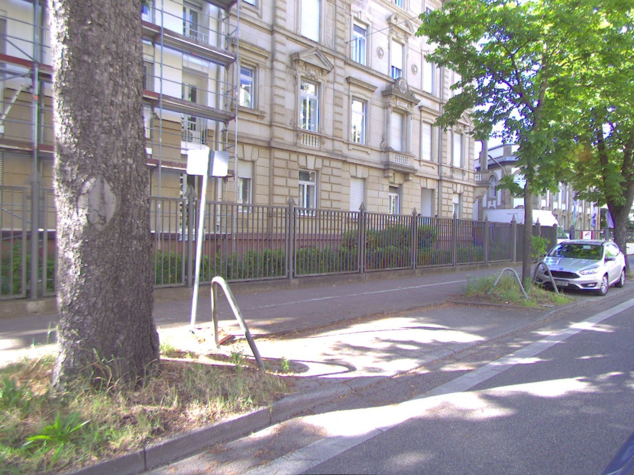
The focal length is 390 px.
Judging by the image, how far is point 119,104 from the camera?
10.3ft

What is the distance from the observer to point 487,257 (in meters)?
16.3

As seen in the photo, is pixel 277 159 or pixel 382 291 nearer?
pixel 382 291

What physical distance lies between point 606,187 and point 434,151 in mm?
10178

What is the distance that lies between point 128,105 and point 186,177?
12.1 m

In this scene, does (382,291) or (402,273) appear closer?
(382,291)

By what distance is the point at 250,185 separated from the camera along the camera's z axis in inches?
635

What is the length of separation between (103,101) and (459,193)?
25340 mm

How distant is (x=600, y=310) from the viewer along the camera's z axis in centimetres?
818

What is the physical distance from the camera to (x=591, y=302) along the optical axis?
30.2ft

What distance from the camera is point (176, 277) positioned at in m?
8.40

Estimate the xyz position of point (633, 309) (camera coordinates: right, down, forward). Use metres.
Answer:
(6.87, 1.51, 8.27)

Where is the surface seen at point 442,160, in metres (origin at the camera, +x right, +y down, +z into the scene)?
(7.82, -4.62, 24.11)

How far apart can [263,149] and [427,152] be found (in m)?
11.7

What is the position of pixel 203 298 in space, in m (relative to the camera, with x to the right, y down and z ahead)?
(-2.25, 1.17, 7.98)

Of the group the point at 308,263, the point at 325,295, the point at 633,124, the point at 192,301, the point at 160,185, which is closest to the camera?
the point at 192,301

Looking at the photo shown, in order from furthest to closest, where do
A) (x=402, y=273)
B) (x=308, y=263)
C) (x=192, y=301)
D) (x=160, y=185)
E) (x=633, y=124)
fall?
1. (x=633, y=124)
2. (x=160, y=185)
3. (x=402, y=273)
4. (x=308, y=263)
5. (x=192, y=301)

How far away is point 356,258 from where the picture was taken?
11.4 meters

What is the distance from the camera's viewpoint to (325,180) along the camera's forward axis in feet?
58.9

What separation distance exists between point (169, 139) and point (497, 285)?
11.2 metres

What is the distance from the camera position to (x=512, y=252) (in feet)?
58.7

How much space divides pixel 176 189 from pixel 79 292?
11.4 meters

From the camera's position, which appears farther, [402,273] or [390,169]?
[390,169]
